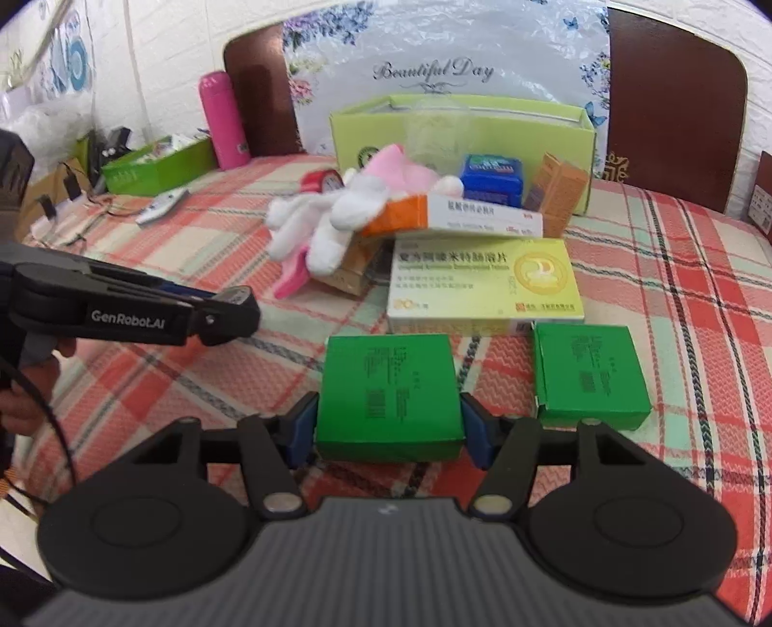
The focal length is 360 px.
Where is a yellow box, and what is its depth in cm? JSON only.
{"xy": [462, 286], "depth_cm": 21.1}
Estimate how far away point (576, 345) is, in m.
0.174
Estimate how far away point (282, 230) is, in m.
0.225
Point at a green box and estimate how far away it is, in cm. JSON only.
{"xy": [390, 403], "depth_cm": 13.0}
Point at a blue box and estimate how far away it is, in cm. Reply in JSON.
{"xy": [489, 177], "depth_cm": 26.4}
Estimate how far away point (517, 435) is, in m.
0.082
